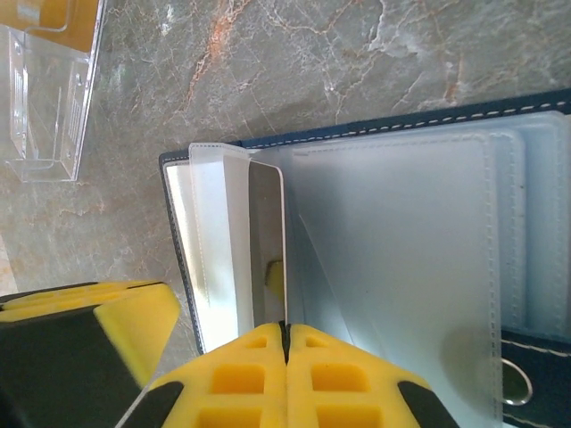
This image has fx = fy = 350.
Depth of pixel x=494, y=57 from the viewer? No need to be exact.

about 7 cm

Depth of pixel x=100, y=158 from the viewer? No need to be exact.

about 21 cm

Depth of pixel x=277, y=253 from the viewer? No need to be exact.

about 11 cm

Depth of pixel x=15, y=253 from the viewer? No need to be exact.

about 47 cm

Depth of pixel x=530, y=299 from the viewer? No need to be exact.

about 8 cm

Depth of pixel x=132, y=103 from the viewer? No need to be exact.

about 17 cm

